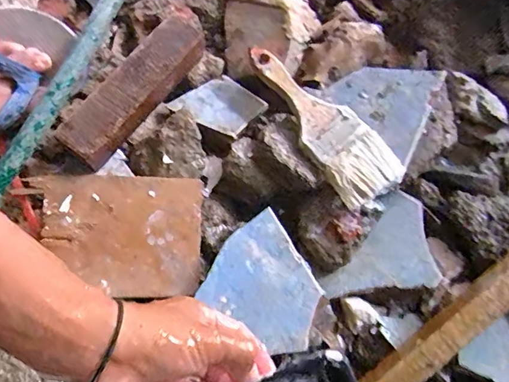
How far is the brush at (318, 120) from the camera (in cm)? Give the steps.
Edge pixels: (254, 47), (373, 200)
Real size across the line of sight ≈ 19.1 cm
Size in the image = sqrt((373 - 254)^2 + (200 - 47)^2) = 194 px
Focal length ≈ 470 px
Distance from the camera = focal length * real size / size in the image = 470 * 19.1 / 194 = 46.3 cm
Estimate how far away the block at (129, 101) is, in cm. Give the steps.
Edge pixels: (198, 21), (72, 154)
Real size across the line of sight ≈ 18.2 cm
Size in the image = sqrt((198 - 72)^2 + (154 - 21)^2) = 183 px
Distance from the camera = focal length * real size / size in the image = 470 * 18.2 / 183 = 46.7 cm
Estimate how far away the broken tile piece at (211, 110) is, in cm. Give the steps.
Edge pixels: (166, 105), (267, 107)
Real size across the line of sight ≈ 10.7 cm
Size in the image = sqrt((267 - 166)^2 + (107 - 105)^2) = 101 px
Distance from the camera = focal length * real size / size in the image = 470 * 10.7 / 101 = 49.8 cm
